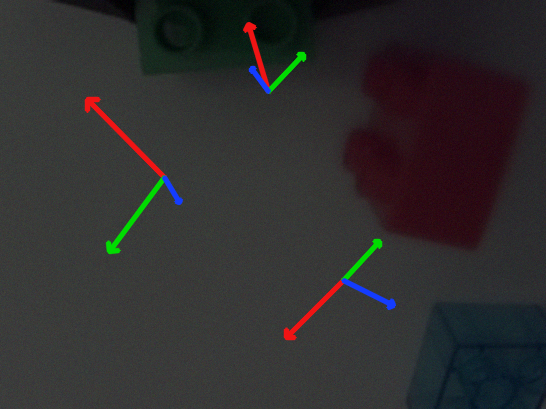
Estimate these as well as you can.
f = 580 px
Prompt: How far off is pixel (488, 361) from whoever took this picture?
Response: about 126 mm

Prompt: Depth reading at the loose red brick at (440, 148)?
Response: about 94 mm

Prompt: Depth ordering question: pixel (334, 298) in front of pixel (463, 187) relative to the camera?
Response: no

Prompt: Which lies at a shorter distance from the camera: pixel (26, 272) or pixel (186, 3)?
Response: pixel (186, 3)

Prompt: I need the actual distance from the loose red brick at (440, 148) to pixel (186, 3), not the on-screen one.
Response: about 59 mm

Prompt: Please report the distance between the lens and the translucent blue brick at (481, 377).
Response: about 127 mm

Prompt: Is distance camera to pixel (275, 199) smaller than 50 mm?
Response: no

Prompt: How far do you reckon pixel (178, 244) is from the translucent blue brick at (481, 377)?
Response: about 78 mm

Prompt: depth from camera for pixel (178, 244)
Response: about 132 mm

